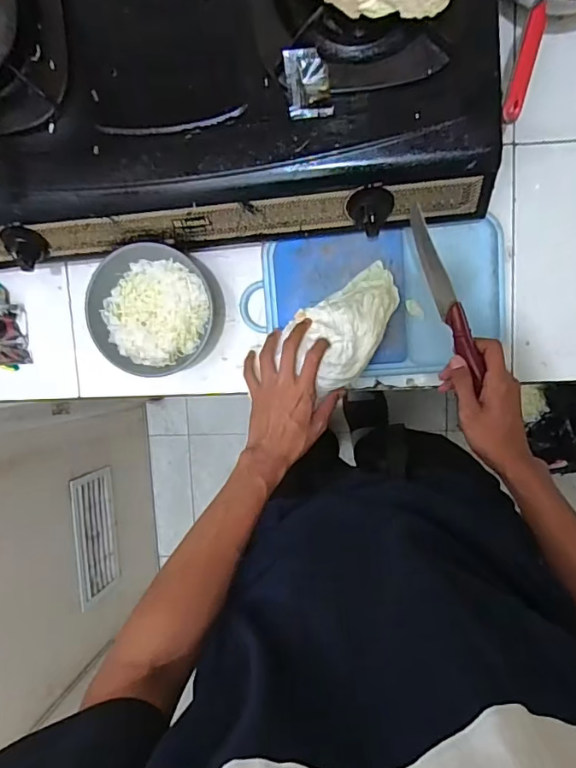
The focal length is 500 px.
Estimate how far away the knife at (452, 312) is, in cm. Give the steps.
Edge pixels: (410, 214), (482, 385)
Actual size across the line of sight ≈ 20.1 cm
Apparent size = √((482 − 410)² + (385 − 214)²) = 186 px
Depth = focal length × actual size / apparent size = 500 × 20.1 / 186 = 54.0 cm
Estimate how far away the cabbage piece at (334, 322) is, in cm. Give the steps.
Edge pixels: (388, 269), (297, 374)
Actual size across the line of sight ≈ 17.0 cm
Apparent size = √((388 − 297)² + (374 − 269)²) = 139 px
Depth = focal length × actual size / apparent size = 500 × 17.0 / 139 = 61.2 cm
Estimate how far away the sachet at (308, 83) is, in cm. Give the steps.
Edge pixels: (302, 48), (312, 118)
Actual size across the line of sight ≈ 7.2 cm
Apparent size = √((312 − 302)² + (118 − 48)²) = 71 px
Depth = focal length × actual size / apparent size = 500 × 7.2 / 71 = 50.7 cm
